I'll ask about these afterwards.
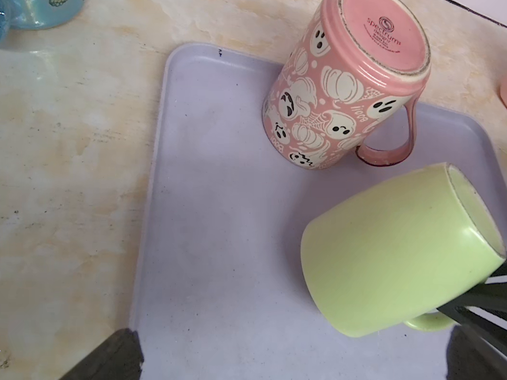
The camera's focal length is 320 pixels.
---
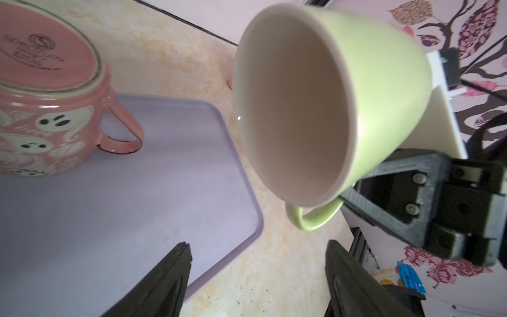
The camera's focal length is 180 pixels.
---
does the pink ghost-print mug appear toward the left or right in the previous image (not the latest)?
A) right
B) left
A) right

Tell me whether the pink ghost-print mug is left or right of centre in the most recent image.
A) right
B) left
B) left

